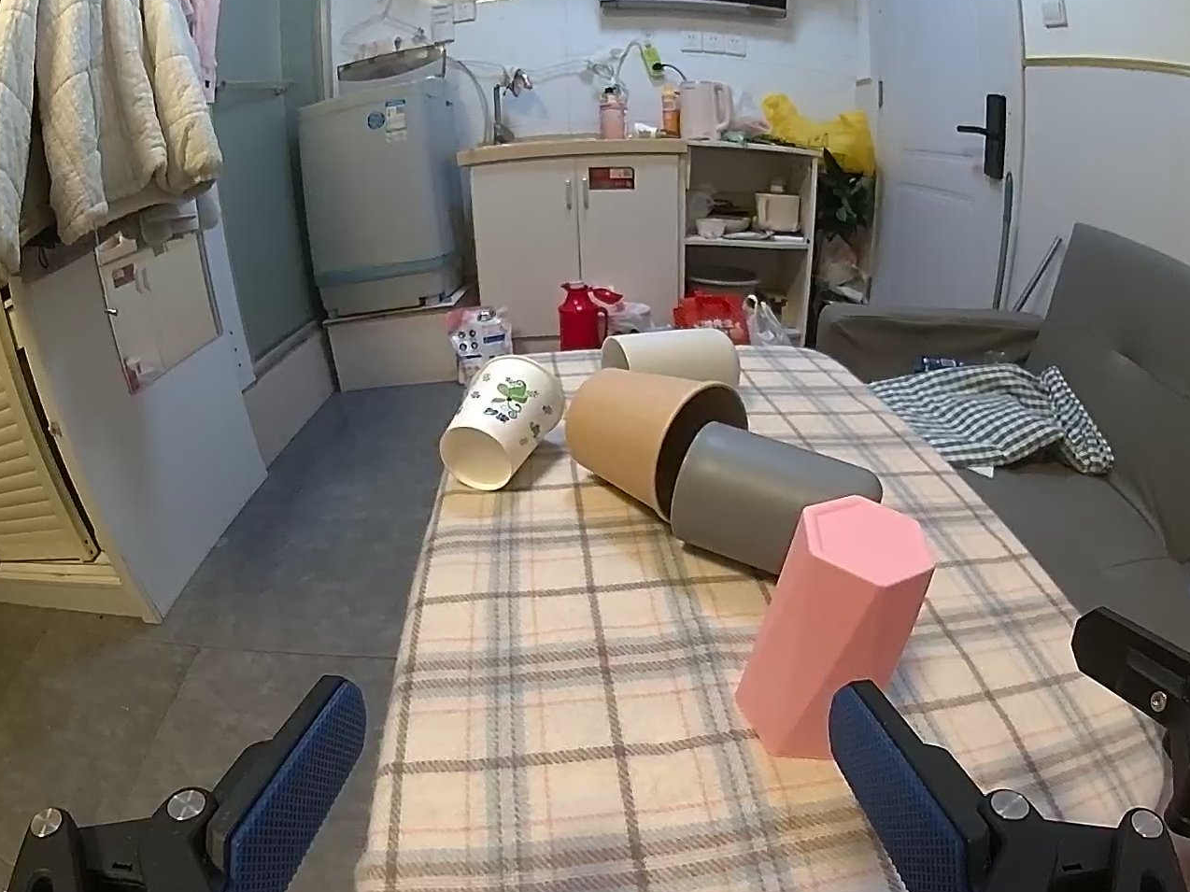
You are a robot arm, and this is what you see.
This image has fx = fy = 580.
If a visual-servo error is the brown cup @ (629, 427)'s pixel position minus the pink hexagonal cup @ (852, 587)'s, does the x part of that error point right or left?
Left.

If a tracker's offset is estimated x minus true x (rightward positive), and it put the estimate on the grey cup @ (743, 490) when the truth was the white patterned cup @ (510, 410), is the offset negative or positive?
Positive.

If the arm must approach the white patterned cup @ (510, 410) from the side without crossing over the grey cup @ (743, 490) in the image, should it come from the left or right?
Left.

Going straight to the brown cup @ (629, 427) from the pink hexagonal cup @ (852, 587), does the wrist move toward the image's right or left side?
Left.

